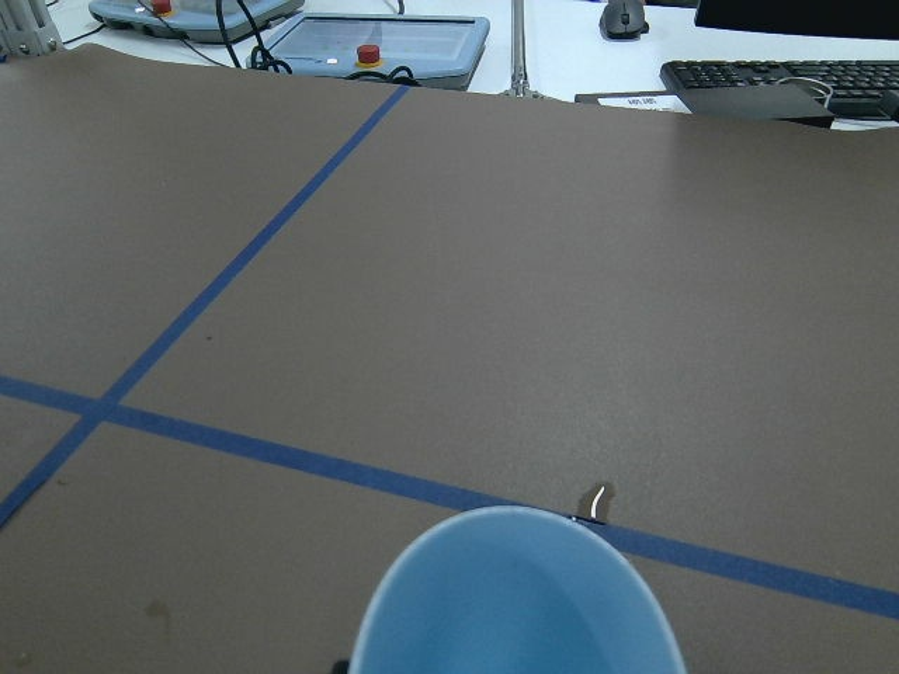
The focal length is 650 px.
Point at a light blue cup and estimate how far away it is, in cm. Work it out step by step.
Pixel: (503, 590)
Opposite edges: (377, 590), (649, 590)
Size in pixels = 649 - 377 = 272 px
Physical size ≈ 6.5 cm
Distance = focal length * physical size / size in pixels = 650 * 6.5 / 272 = 15.5 cm
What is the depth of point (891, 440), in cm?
27.2
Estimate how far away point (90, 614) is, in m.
0.222
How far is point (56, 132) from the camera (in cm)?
51.4
